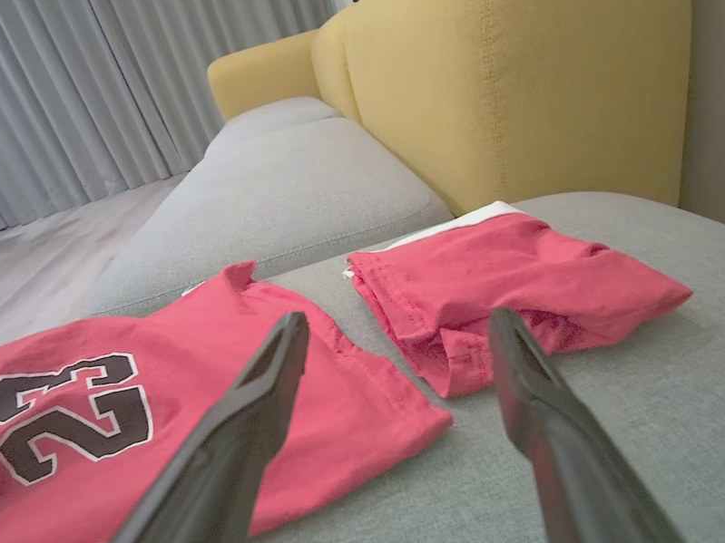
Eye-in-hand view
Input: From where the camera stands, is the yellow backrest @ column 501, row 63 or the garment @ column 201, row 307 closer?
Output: The garment
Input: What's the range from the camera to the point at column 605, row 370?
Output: 0.223 meters
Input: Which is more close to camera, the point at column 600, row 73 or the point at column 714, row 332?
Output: The point at column 714, row 332
